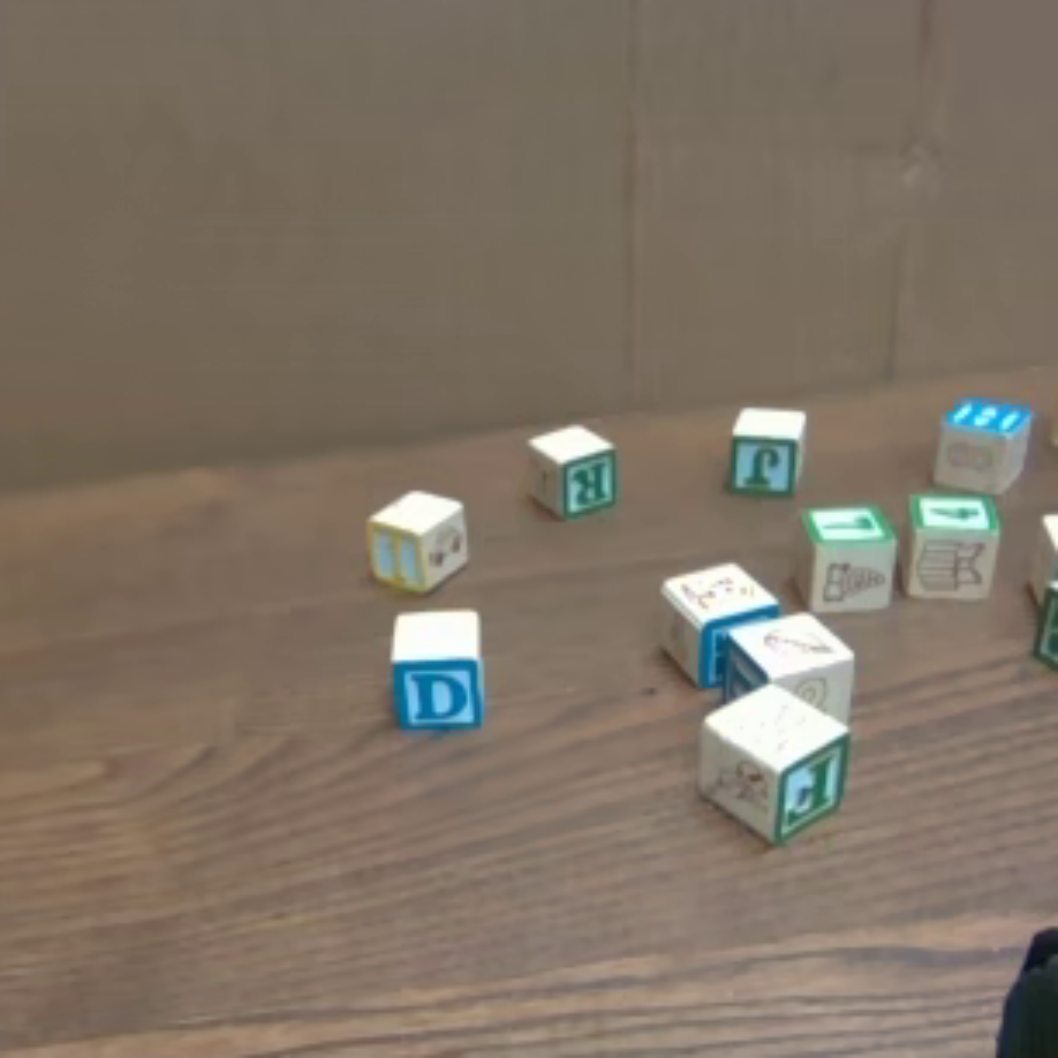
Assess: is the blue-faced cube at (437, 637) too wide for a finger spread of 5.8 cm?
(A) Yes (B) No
(B)
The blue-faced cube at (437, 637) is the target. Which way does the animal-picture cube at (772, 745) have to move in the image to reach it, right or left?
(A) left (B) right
(A)
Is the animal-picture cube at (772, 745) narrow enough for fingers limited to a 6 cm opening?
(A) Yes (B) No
(A)
